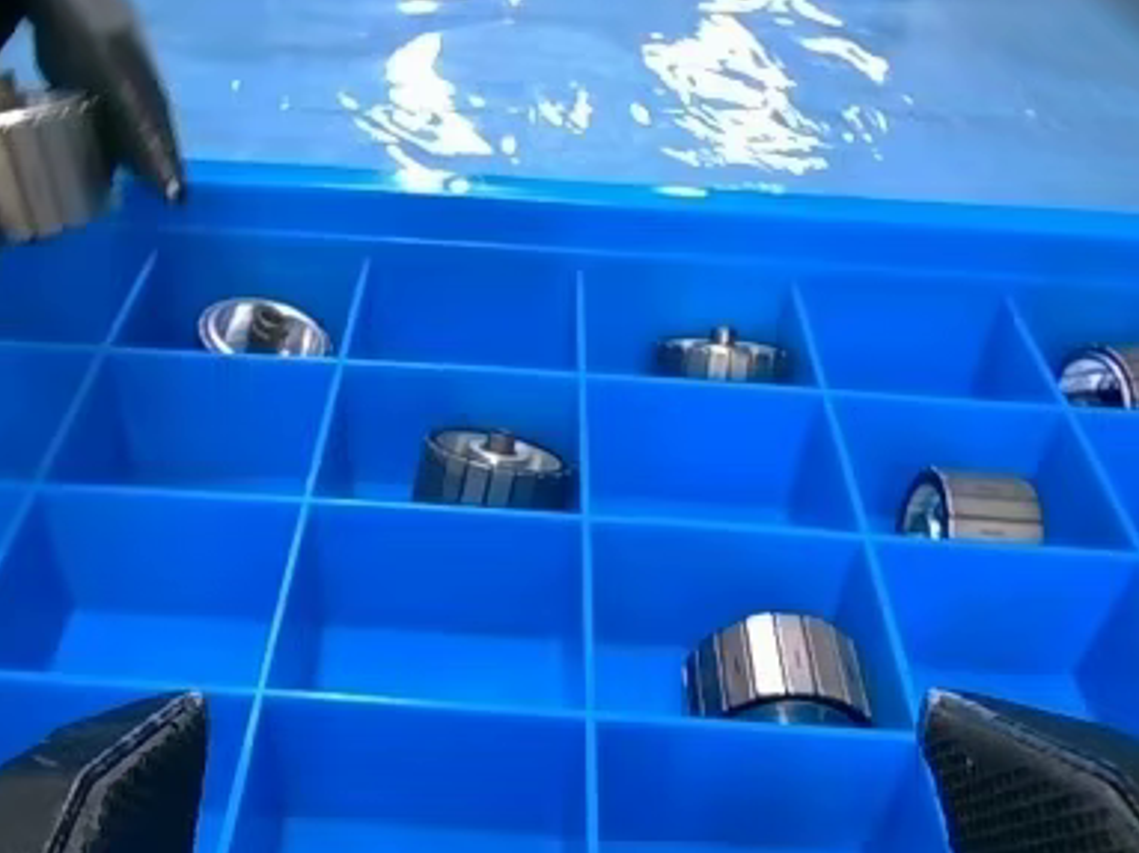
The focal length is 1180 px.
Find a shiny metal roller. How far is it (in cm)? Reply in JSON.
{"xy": [771, 664], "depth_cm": 20.9}
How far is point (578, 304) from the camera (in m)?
0.29
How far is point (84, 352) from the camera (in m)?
0.27
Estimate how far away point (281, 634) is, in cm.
21.1
